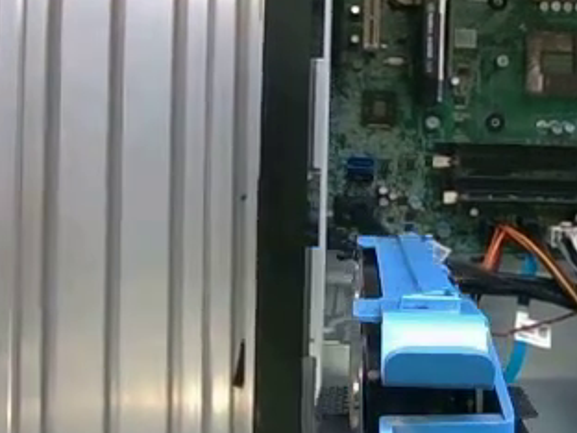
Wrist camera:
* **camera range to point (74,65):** 47.3 centimetres
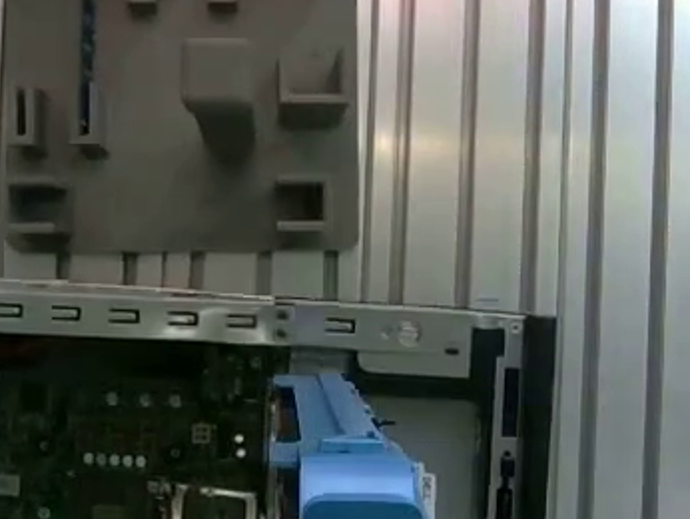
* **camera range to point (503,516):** 30.9 centimetres
